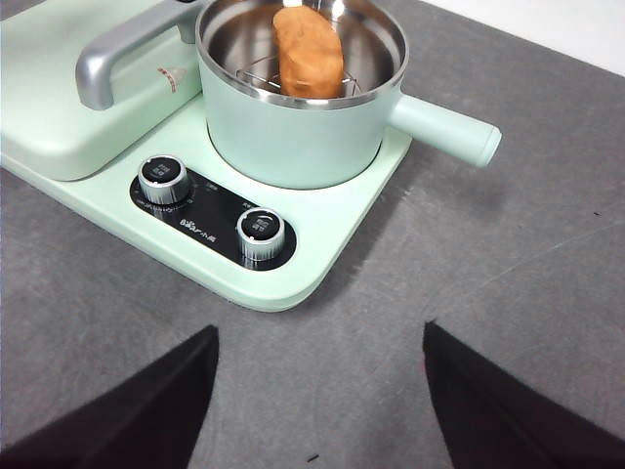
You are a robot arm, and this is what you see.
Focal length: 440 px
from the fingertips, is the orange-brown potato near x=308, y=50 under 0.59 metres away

yes

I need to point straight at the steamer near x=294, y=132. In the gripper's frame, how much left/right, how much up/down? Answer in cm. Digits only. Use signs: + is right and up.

(-1.8, 2.8)

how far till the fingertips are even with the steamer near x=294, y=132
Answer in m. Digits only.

0.201

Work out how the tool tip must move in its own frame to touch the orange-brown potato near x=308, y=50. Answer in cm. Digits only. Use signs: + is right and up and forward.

(-0.9, 8.0, 24.4)

